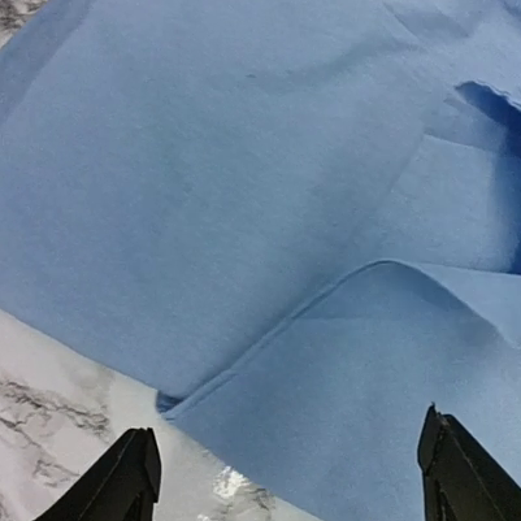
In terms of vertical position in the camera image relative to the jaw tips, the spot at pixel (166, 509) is further down.
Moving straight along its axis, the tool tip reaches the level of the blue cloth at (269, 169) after 15.7 centimetres.
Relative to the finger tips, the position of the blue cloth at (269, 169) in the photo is higher.
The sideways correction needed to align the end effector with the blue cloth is 0.3 centimetres to the left.
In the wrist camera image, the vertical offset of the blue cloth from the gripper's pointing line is 1.3 centimetres up.
